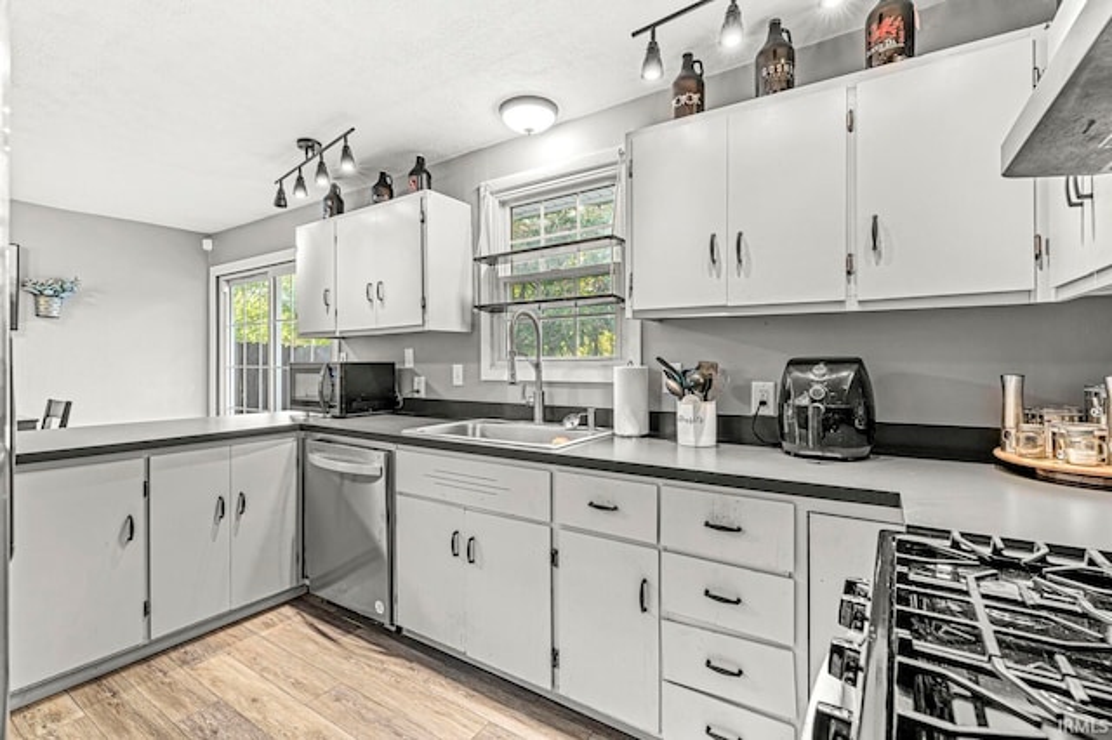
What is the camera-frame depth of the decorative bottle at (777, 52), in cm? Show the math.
Opposite edges: (775, 18), (775, 93)
Physical size across the view ≈ 25.8 cm
Size in the image = 93 − 18 = 75 px
Focal length ≈ 560 px
Depth = focal length × physical size / size in the image = 560 × 25.8 / 75 = 192.6 cm
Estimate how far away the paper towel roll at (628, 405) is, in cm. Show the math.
Opposite edges: (630, 365), (630, 437)
Physical size across the view ≈ 30.0 cm
Size in the image = 437 − 365 = 72 px
Depth = focal length × physical size / size in the image = 560 × 30.0 / 72 = 233.3 cm
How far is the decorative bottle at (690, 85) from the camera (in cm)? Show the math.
Opposite edges: (688, 52), (688, 116)
Physical size across the view ≈ 24.1 cm
Size in the image = 116 − 52 = 64 px
Depth = focal length × physical size / size in the image = 560 × 24.1 / 64 = 210.9 cm
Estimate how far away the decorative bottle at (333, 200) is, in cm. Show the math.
Opposite edges: (332, 183), (334, 216)
Physical size across the view ≈ 20.9 cm
Size in the image = √((334 − 332)² + (216 − 183)²) = 33 px
Depth = focal length × physical size / size in the image = 560 × 20.9 / 33 = 354.7 cm
